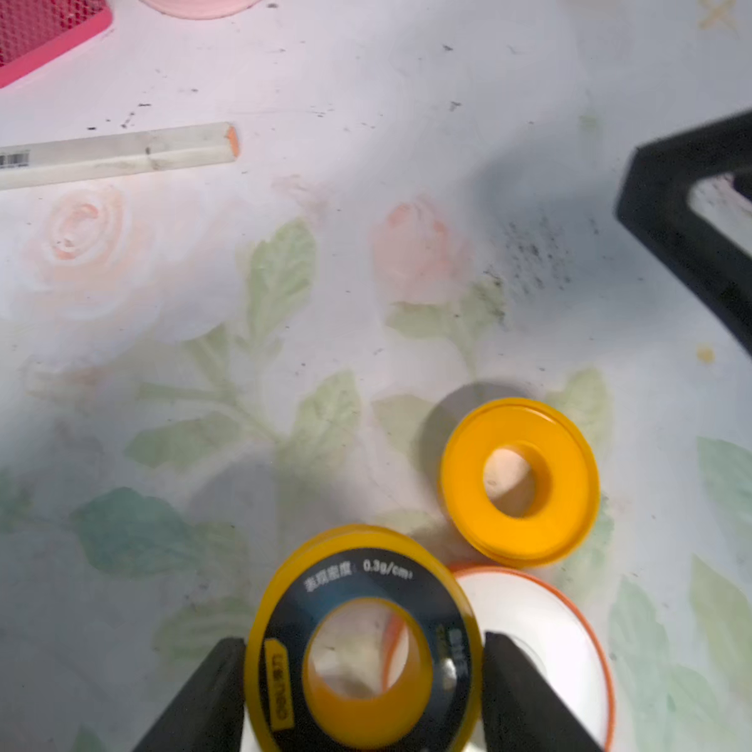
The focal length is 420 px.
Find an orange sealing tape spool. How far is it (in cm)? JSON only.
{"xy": [523, 541], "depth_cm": 14.6}
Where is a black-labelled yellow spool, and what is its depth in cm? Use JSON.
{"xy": [360, 562], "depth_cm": 8.9}
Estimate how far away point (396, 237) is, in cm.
18.3
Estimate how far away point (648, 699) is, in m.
0.150
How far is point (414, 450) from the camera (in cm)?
16.6
